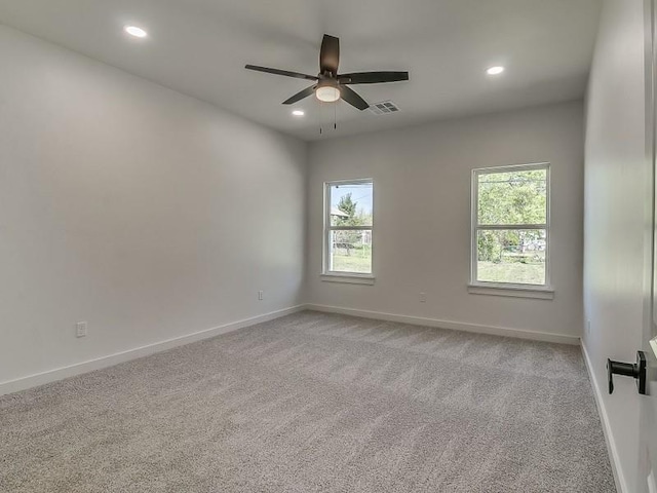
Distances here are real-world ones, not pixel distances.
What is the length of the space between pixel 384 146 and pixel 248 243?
2469 millimetres

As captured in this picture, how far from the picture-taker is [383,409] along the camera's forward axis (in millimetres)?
2510

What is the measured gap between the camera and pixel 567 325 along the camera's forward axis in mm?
4133

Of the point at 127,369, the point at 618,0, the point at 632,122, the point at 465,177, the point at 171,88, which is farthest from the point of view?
the point at 465,177

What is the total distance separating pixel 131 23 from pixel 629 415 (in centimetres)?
386

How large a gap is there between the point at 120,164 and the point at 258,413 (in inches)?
105

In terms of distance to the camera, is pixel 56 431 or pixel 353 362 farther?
pixel 353 362

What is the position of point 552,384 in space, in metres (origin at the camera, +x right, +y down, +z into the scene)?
(1.88, 1.16, 2.96)

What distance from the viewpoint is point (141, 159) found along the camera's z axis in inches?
141

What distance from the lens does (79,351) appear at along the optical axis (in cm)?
314

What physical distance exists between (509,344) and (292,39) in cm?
391

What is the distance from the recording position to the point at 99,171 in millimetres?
3258

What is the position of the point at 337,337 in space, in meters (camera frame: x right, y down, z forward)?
(0.11, 1.12, 4.34)

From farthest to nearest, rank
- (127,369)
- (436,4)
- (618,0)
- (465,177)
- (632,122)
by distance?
(465,177) → (127,369) → (436,4) → (618,0) → (632,122)

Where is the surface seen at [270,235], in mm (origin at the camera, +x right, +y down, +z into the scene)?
(-861, -160, 5242)

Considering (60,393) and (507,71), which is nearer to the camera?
(60,393)

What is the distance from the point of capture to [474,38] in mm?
2873

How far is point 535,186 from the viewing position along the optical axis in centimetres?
438

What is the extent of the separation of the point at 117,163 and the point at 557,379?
4.48 m

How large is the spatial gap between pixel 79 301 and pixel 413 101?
4022mm

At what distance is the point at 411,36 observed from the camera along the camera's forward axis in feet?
9.36

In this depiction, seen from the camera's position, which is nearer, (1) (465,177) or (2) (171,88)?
(2) (171,88)

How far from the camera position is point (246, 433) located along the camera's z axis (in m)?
2.18
